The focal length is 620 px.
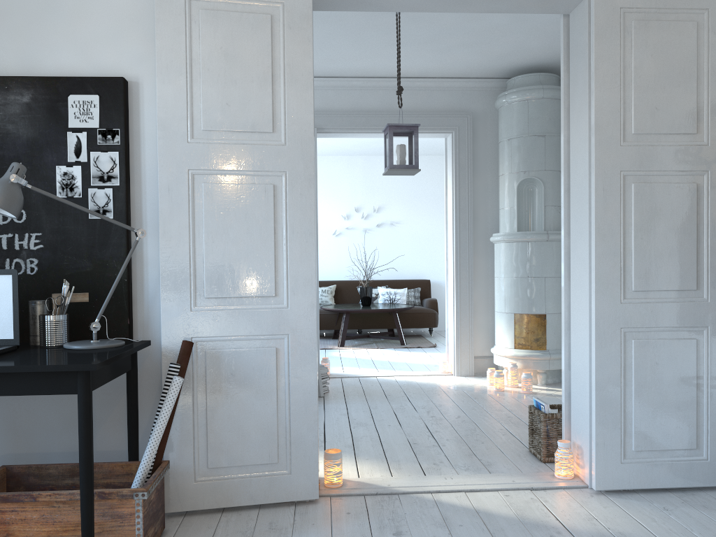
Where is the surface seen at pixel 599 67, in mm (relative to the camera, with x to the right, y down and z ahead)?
(1095, -963, 2810)

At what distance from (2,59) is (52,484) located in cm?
184

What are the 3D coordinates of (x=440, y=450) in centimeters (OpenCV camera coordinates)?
(47, 98, 357)

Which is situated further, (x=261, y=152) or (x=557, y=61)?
(x=557, y=61)

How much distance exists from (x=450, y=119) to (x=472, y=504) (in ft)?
13.1

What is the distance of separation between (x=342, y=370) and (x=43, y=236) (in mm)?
3950

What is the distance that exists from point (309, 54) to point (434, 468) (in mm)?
2143

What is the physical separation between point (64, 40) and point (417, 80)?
12.0 feet

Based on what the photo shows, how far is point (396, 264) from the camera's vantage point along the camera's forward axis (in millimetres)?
9908

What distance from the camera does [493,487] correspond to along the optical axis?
295cm

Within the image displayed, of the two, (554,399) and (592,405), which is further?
(554,399)

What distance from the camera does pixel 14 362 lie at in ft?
6.83

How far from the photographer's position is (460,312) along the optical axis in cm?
590

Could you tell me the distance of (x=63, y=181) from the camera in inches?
107

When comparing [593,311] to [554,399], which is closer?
[593,311]

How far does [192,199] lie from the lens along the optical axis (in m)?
2.65

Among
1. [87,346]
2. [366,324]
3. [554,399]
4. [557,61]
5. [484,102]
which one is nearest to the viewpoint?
[87,346]

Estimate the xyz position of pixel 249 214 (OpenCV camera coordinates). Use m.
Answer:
(-0.47, -0.29, 2.70)

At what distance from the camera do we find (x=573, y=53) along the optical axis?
3.07m

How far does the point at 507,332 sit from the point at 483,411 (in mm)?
1208

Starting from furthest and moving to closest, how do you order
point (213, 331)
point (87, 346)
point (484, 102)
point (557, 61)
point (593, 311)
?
point (484, 102) > point (557, 61) > point (593, 311) > point (213, 331) > point (87, 346)

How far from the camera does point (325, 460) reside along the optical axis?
117 inches

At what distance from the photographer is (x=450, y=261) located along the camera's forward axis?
602 cm
